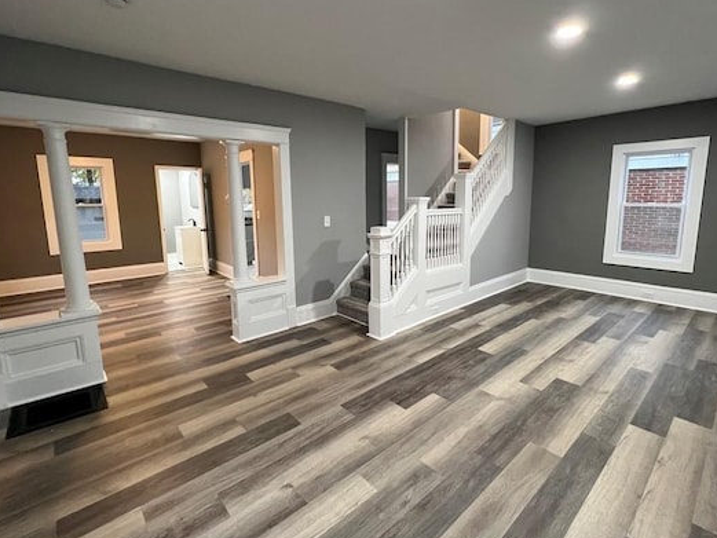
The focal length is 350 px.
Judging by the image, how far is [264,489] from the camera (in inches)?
75.7

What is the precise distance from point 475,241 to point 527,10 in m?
3.14

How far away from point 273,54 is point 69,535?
10.2 ft

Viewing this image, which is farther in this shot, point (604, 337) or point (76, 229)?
point (604, 337)

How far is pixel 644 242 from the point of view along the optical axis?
15.7 feet

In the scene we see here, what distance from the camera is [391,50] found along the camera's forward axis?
2569mm

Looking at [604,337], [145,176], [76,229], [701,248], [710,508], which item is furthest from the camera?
[145,176]

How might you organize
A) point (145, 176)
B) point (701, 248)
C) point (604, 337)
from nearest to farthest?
point (604, 337) < point (701, 248) < point (145, 176)

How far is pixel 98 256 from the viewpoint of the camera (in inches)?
254

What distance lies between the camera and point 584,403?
8.32 feet

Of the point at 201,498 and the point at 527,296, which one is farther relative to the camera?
the point at 527,296

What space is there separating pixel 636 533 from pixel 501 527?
59cm

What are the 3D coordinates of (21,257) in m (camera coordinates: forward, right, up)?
(5.73, -5.32, 0.21)

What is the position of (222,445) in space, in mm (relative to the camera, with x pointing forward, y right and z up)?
(2250, -830, -1071)

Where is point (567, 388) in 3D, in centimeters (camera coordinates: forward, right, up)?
(272, 164, -92)

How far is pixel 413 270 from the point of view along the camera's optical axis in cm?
403

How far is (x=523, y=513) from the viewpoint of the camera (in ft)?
5.65

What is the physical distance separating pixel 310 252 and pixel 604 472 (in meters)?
3.23

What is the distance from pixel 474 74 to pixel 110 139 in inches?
252

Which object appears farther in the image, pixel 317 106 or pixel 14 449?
pixel 317 106

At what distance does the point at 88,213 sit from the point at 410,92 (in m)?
6.29

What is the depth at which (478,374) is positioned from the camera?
9.74 feet

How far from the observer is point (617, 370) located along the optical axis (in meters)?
2.97
